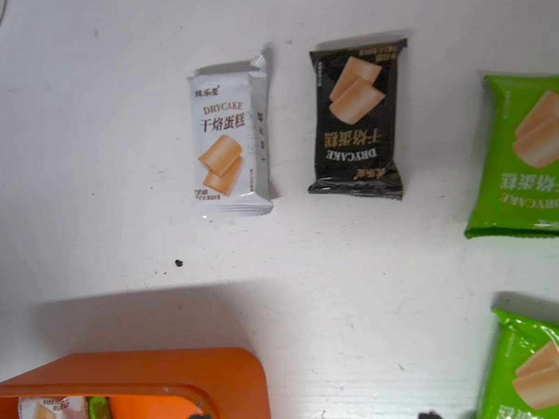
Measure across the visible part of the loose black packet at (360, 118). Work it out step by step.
Actual size ≈ 4.2 cm
Opposite edges: (317, 117), (394, 119)
Size in the image = √((394 - 317)² + (119 - 117)²) = 77 px
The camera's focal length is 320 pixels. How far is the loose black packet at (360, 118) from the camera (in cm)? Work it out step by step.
Distance from the camera = focal length · actual size / size in the image = 320 · 4.2 / 77 = 17.5 cm
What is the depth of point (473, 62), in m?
0.169
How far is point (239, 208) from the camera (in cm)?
20.3
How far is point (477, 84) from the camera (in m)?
0.169
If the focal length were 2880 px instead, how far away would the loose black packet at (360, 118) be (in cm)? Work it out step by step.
Distance from the camera = focal length · actual size / size in the image = 2880 · 4.2 / 77 = 157.1 cm
